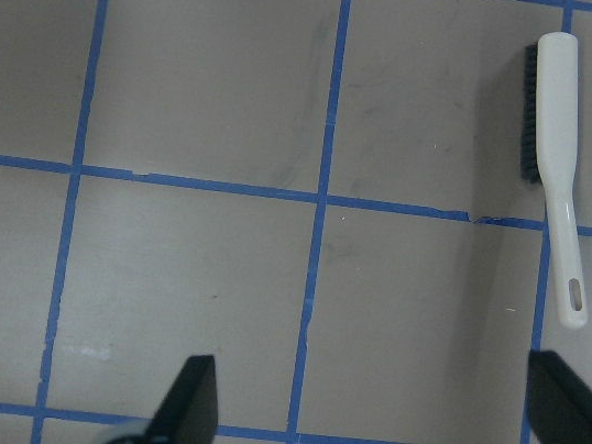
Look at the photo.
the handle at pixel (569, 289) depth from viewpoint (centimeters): 45.8
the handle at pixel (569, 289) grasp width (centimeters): 2.4
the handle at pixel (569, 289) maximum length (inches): 4.8
